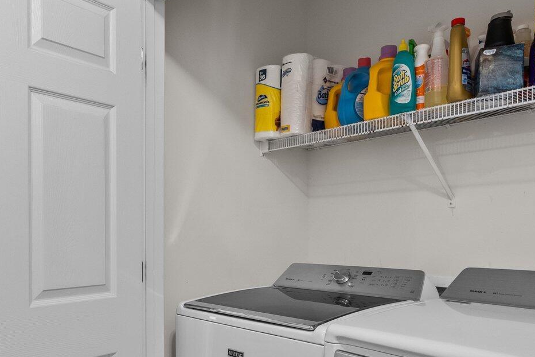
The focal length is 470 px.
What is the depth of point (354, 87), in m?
1.808
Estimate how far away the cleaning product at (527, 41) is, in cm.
145.1
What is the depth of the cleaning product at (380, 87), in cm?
177.1
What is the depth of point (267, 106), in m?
1.935
